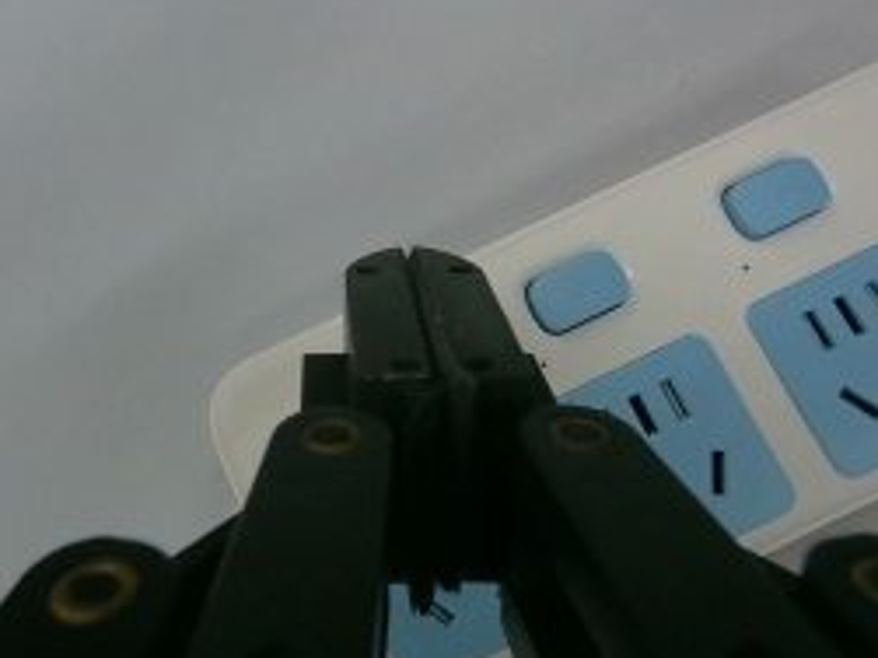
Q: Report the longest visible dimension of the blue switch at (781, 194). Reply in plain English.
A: The longest side of the blue switch at (781, 194) is approximately 0.020 m.
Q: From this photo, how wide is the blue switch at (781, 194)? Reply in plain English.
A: The blue switch at (781, 194) has a width of 0.012 m.
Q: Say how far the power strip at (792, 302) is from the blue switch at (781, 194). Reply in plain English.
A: In the real scene, the power strip at (792, 302) and the blue switch at (781, 194) are separated by 0.021 m, point to point.
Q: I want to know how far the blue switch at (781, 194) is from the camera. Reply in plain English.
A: Relative to the camera, the blue switch at (781, 194) sits at a depth of 0.143 m.
